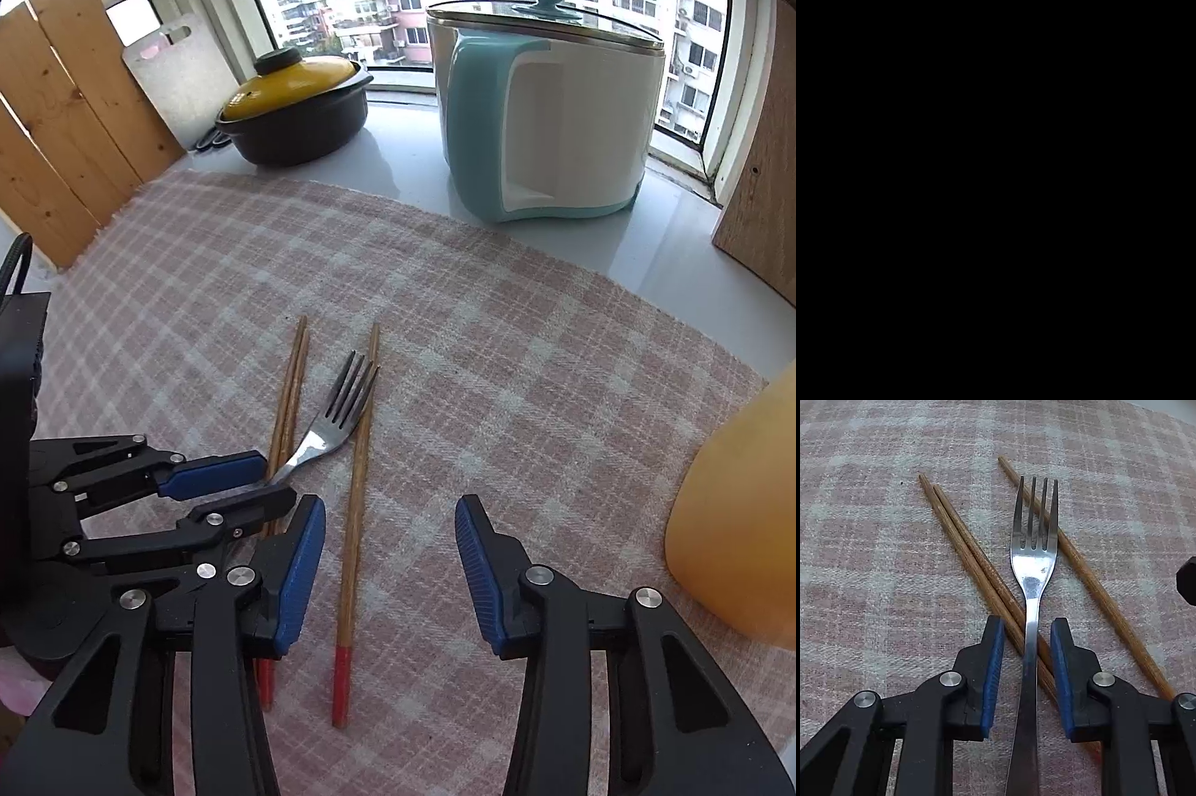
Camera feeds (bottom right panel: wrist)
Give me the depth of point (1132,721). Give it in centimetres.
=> That's 6.2 centimetres.
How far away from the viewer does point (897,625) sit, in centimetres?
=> It's 12.7 centimetres away.
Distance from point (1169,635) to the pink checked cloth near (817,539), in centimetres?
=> Looks like 20.7 centimetres.
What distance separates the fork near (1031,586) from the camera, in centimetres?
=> That's 13.6 centimetres.
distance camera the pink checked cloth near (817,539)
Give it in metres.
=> The camera is 0.131 metres from the pink checked cloth near (817,539).
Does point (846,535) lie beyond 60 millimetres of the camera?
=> Yep
